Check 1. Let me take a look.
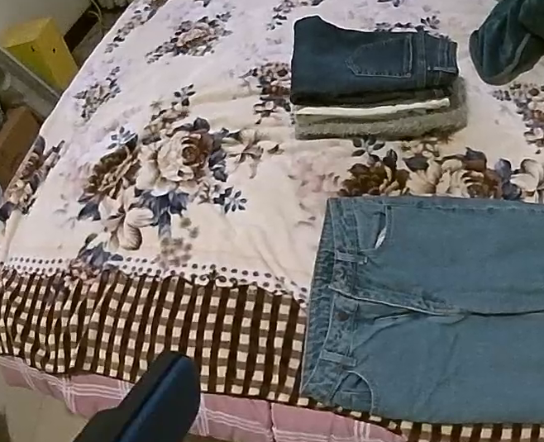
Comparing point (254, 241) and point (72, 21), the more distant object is point (72, 21).
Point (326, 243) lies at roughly 87cm from the camera.
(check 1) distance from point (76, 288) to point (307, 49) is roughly 64cm
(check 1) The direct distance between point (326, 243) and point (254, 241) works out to 13cm.
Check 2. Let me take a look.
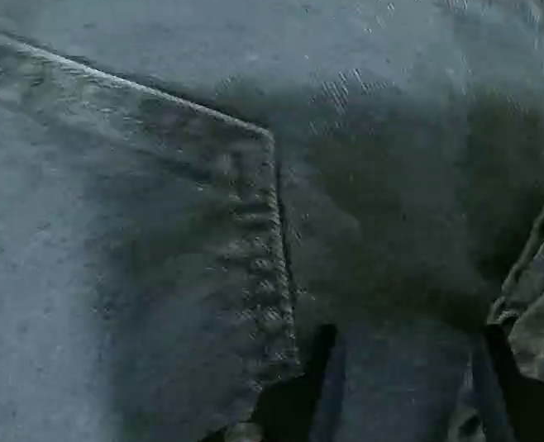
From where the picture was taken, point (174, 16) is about 14cm away.
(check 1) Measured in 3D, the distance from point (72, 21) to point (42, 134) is 136cm.
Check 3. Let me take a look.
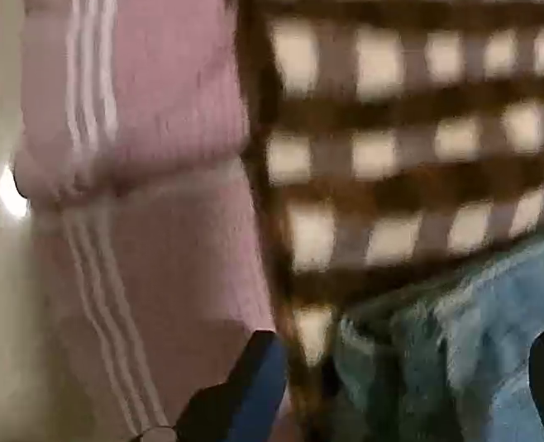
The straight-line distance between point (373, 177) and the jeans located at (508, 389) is 7cm.
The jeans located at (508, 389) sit 13cm from the camera.
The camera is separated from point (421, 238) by 14cm.
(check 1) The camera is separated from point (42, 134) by 127cm.
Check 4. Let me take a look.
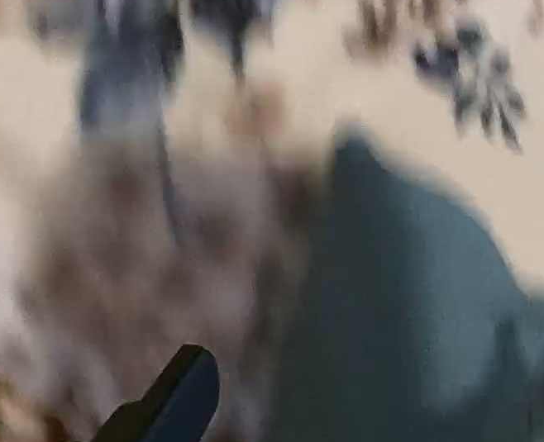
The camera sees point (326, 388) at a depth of 16cm.
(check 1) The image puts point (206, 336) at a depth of 83cm.
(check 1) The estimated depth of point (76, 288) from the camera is 95cm.
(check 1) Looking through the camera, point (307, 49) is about 95cm away.
